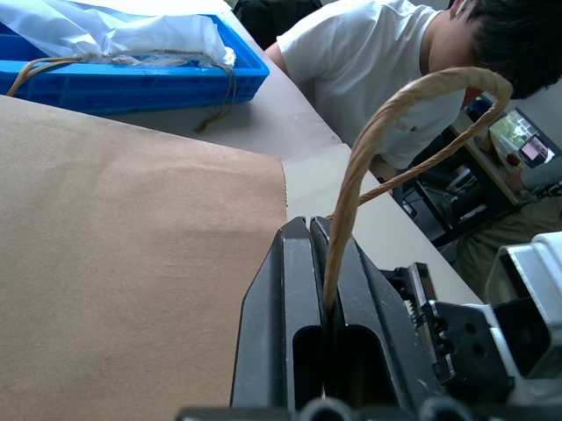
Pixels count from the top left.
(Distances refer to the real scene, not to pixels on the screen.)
The spot at (203, 272) and the spot at (500, 321) sit about 14.9 centimeters from each other.
From the spot at (517, 378) to the spot at (374, 17) it is 75.1 centimeters.
From where the picture was taken, the spot at (374, 17) is about 72.1 centimeters away.
Along the camera's viewing axis, the spot at (456, 319) is 16.9 centimeters out.
The spot at (31, 203) is at a depth of 14.5 centimeters.
The z-distance from the camera to the spot at (517, 378) is 15.9 centimeters.
The distance between the lens and the spot at (500, 321) is 17.1 centimeters.
By my estimate, the spot at (203, 272) is 16.2 centimeters from the camera.
